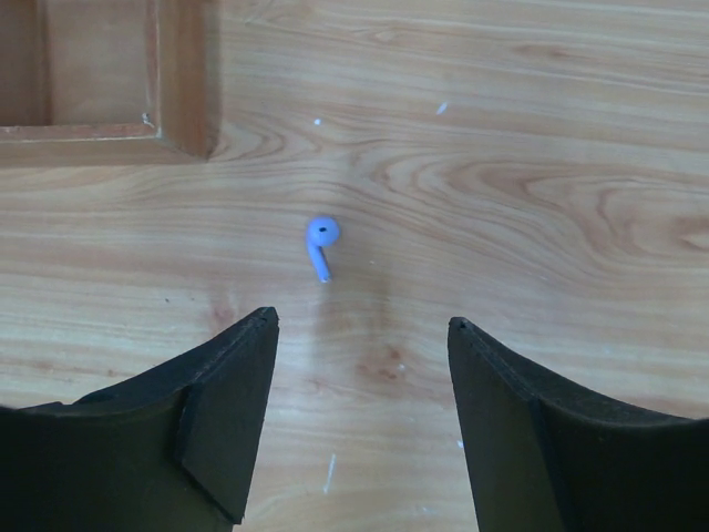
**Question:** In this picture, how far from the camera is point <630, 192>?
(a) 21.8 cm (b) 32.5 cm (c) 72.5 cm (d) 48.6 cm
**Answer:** a

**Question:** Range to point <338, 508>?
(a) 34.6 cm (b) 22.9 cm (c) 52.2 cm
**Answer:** b

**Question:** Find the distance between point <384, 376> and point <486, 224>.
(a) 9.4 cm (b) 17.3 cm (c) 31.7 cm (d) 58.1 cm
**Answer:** a

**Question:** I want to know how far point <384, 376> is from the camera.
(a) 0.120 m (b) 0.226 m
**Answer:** b

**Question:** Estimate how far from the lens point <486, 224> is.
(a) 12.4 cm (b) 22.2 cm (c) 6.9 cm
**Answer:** b

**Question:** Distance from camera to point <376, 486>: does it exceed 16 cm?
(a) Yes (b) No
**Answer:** a

